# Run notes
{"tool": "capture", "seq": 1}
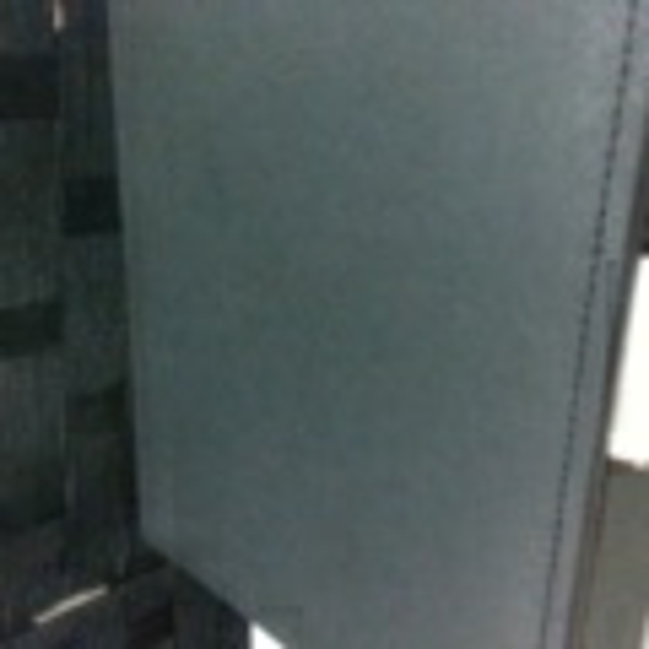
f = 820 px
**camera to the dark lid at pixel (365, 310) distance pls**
about 199 mm

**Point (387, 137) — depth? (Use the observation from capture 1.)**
about 182 mm

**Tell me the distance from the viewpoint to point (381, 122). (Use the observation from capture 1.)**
about 182 mm

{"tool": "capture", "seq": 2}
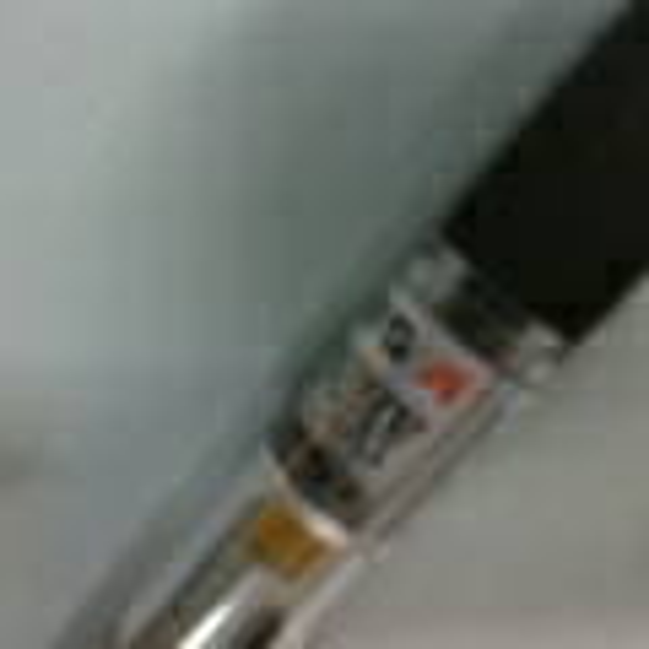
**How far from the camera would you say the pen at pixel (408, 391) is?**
about 50 mm

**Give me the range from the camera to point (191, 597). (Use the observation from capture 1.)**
about 564 mm

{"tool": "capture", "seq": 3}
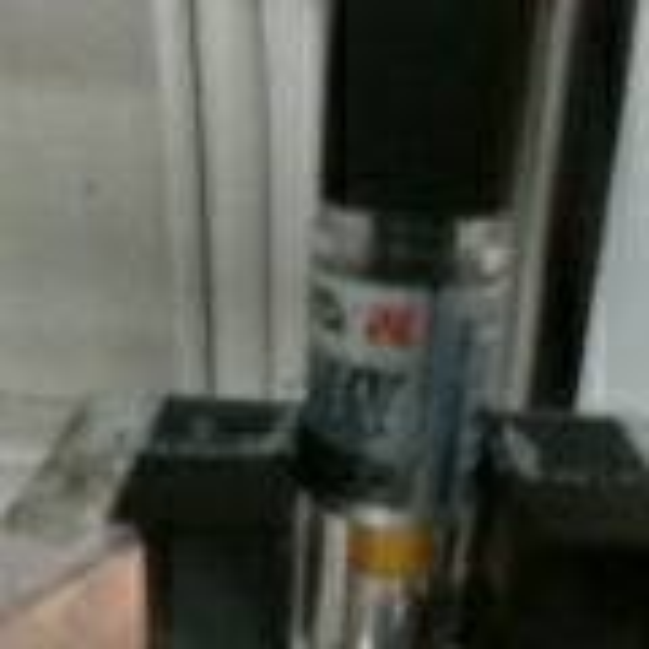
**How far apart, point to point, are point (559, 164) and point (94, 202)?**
about 82 mm

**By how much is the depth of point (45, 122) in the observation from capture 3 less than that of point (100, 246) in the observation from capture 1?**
282 mm

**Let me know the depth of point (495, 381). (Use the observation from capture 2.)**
about 49 mm

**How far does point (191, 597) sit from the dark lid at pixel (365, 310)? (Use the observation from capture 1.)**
about 421 mm

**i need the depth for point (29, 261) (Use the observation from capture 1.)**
about 403 mm

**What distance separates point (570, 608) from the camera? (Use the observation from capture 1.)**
about 181 mm

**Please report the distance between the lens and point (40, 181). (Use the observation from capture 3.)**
about 144 mm

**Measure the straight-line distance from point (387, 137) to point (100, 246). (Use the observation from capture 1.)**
about 277 mm

